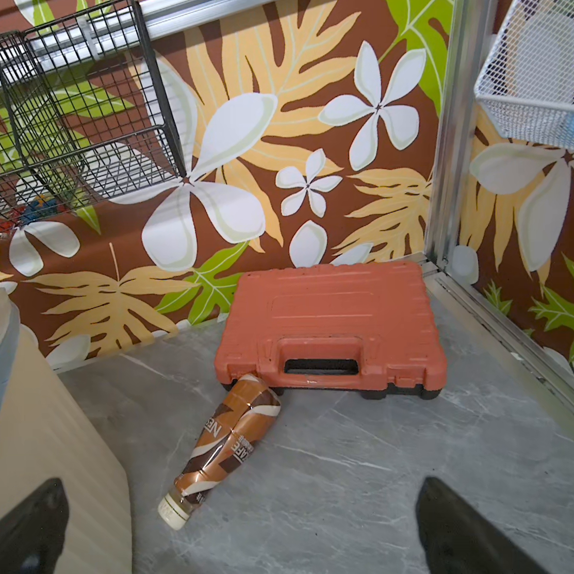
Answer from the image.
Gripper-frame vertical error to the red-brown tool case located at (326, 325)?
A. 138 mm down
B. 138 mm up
A
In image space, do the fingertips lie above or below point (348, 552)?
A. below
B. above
B
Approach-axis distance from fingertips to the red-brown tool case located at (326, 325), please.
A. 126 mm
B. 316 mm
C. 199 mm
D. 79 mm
B
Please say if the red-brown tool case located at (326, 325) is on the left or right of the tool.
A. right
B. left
A
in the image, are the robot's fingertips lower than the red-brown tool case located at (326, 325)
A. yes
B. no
A
